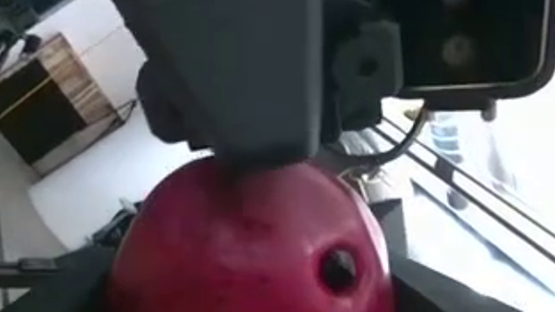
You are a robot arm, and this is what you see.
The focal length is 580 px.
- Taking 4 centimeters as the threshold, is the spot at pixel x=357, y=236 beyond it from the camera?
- yes
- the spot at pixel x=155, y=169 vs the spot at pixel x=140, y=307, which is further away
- the spot at pixel x=155, y=169
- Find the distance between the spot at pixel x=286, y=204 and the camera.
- 8.7 centimeters
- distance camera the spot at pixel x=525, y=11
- 17.2 centimeters
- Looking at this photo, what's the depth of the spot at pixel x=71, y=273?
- 8.7 centimeters
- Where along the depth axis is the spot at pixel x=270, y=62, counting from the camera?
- 9.3 centimeters
